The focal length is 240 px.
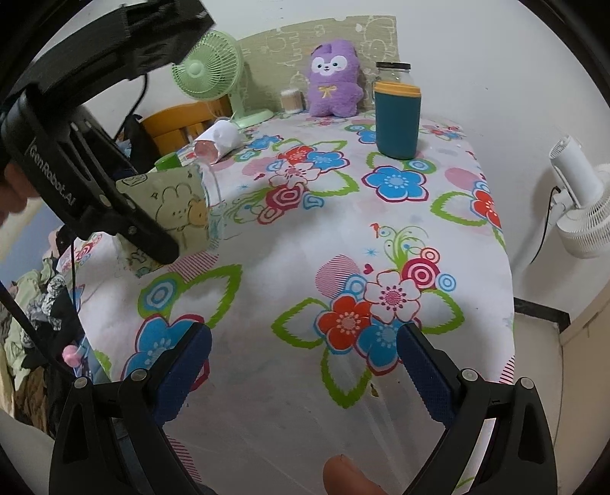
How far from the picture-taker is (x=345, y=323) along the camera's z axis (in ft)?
0.484

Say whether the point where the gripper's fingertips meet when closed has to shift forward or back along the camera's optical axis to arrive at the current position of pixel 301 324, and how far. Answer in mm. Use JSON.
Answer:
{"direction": "forward", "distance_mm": 23}

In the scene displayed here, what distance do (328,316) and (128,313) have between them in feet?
0.631

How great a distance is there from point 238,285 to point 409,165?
0.264 meters

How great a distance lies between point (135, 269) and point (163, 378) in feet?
0.298

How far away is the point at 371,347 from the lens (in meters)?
0.133

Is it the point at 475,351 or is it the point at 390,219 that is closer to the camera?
the point at 475,351

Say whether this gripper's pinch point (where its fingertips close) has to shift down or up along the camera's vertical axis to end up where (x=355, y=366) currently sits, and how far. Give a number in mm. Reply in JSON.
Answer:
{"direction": "down", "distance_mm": 27}

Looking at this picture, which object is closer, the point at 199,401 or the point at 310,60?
the point at 199,401

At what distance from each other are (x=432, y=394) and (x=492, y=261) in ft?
0.498

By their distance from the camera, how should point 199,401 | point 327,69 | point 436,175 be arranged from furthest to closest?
point 327,69
point 436,175
point 199,401

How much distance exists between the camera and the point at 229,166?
1.194 ft

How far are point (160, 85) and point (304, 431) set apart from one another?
123.0 centimetres

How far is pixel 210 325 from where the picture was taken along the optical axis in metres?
0.162

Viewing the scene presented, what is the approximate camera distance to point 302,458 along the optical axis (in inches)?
3.66

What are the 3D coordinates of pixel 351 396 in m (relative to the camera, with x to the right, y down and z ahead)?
(0.027, 0.078, 0.114)

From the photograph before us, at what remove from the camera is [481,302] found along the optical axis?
13.4cm

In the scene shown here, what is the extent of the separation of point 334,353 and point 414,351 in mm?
56

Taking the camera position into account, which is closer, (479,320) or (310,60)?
(479,320)

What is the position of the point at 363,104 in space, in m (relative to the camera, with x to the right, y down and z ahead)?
(0.162, -0.414, 0.510)

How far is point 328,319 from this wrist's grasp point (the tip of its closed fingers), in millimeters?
27

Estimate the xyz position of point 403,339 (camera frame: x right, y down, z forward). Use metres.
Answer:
(0.049, 0.039, 0.102)

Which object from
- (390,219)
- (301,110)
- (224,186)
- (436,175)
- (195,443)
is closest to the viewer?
(195,443)

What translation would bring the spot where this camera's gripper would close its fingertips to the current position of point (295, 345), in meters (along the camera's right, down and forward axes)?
(-0.006, 0.018, 0.013)

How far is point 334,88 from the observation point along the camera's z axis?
17.34 inches

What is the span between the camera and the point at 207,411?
0.382ft

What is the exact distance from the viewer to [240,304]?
0.171 m
